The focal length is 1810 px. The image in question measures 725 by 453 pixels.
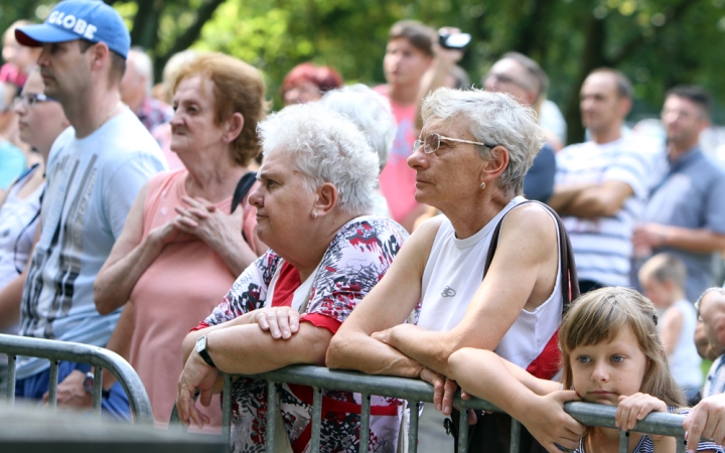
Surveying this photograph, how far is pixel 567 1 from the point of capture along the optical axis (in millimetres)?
30797

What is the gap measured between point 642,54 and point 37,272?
26.7 m

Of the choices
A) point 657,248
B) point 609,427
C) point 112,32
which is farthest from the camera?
point 657,248

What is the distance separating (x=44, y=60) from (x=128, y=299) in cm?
166

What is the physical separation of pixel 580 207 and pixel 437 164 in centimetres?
589

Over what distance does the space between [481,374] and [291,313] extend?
1114 millimetres

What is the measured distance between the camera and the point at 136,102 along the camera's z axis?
14.3m

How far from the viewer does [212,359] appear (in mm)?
6156

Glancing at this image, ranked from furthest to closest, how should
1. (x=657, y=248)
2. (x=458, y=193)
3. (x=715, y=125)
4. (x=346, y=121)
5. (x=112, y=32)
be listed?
(x=715, y=125) → (x=657, y=248) → (x=112, y=32) → (x=346, y=121) → (x=458, y=193)

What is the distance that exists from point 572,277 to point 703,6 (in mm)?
28217

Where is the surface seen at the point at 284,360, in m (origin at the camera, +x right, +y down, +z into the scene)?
(-0.26, 0.44, 5.93)

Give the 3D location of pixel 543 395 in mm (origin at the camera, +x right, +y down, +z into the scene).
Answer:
(508, 474, 5074)

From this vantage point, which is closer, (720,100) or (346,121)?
(346,121)

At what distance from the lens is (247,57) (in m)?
35.9

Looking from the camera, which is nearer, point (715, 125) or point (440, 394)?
point (440, 394)

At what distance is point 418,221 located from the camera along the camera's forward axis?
1087cm

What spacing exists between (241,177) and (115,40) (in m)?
1.44

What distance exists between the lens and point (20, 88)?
12.5 meters

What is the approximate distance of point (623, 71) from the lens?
36250 millimetres

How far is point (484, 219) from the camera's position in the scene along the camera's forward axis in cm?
588

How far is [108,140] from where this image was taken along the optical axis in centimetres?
876

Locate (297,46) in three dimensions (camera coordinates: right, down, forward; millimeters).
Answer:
(-1279, -3540, 35594)

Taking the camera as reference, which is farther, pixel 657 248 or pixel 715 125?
pixel 715 125
